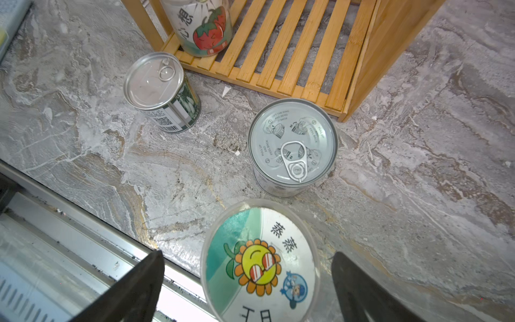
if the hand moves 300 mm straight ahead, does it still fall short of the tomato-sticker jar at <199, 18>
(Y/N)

N

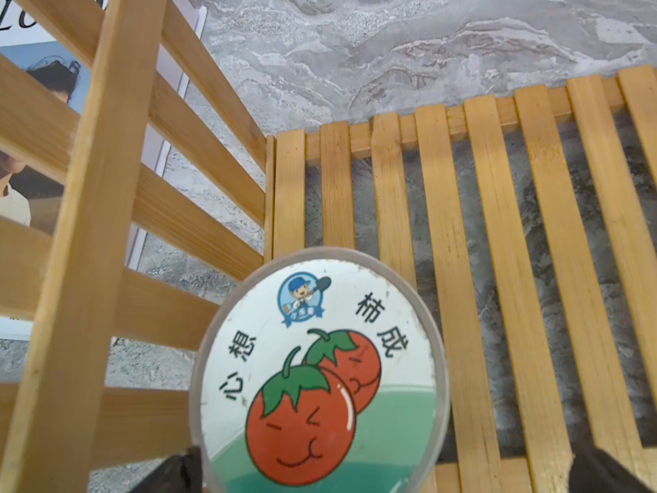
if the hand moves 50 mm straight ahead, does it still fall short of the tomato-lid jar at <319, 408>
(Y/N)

N

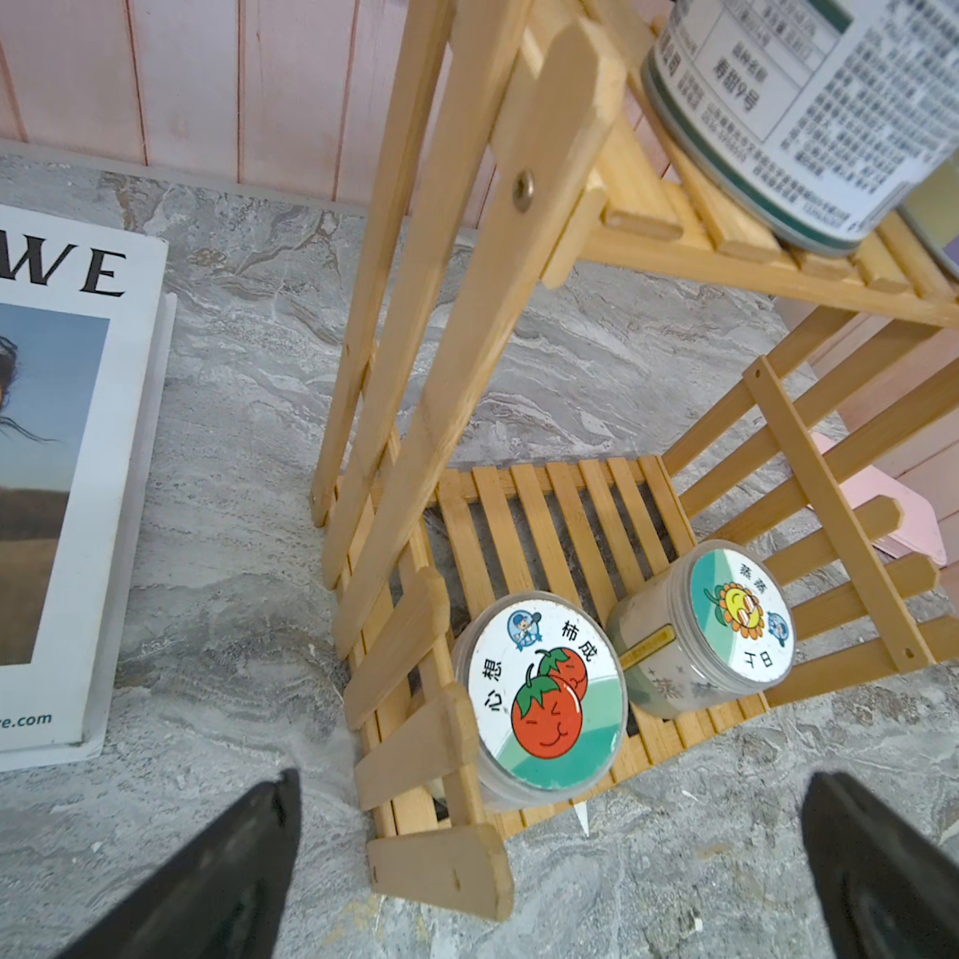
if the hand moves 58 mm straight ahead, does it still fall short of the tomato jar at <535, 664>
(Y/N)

Y

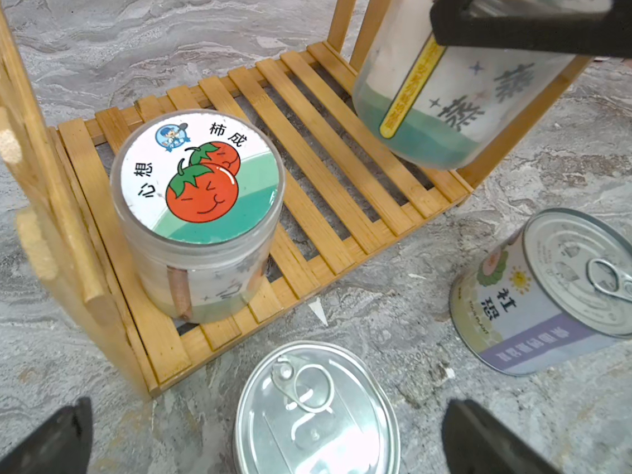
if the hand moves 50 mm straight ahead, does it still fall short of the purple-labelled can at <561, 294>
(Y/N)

Y

